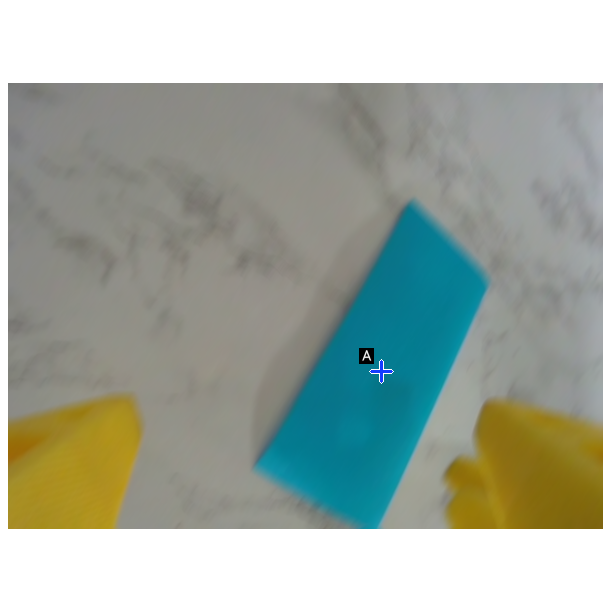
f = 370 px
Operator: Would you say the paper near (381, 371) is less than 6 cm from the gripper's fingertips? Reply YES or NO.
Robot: NO
